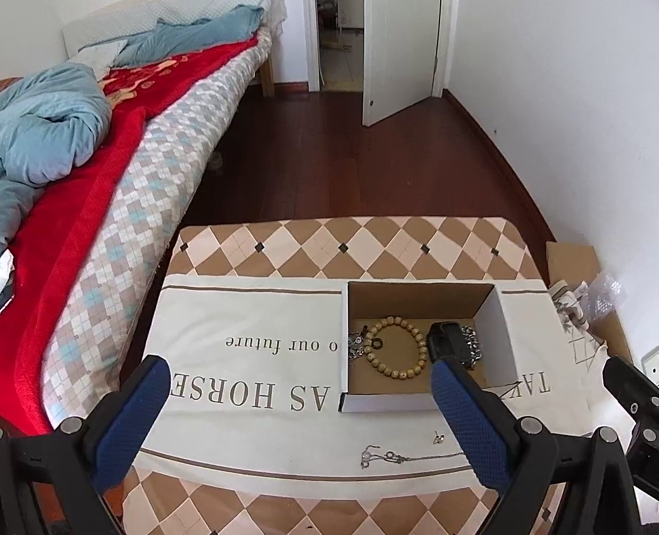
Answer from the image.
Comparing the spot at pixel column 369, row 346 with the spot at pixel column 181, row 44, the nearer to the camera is the spot at pixel column 369, row 346.
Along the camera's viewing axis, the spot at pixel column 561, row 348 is 0.35 m out.
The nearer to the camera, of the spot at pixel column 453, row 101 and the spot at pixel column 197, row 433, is the spot at pixel column 197, row 433.
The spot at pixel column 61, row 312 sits 0.33 m from the camera.
